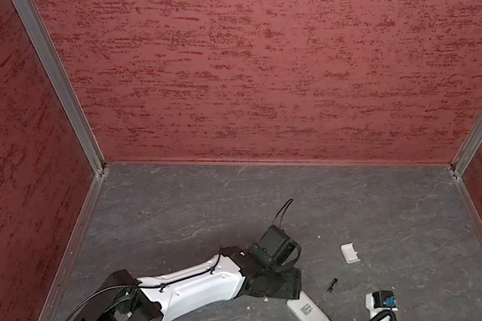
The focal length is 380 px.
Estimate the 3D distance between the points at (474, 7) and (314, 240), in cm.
68.7
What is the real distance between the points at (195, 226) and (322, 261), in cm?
37.2
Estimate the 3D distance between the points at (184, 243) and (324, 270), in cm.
39.1
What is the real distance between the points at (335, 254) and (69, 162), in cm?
81.5
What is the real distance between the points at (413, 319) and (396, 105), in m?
0.593
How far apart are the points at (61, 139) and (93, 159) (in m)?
0.181
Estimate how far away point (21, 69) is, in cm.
88.3
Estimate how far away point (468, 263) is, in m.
1.012
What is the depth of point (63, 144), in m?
1.074
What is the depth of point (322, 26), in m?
0.910
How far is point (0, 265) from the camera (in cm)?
80.7
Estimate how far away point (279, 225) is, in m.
1.091
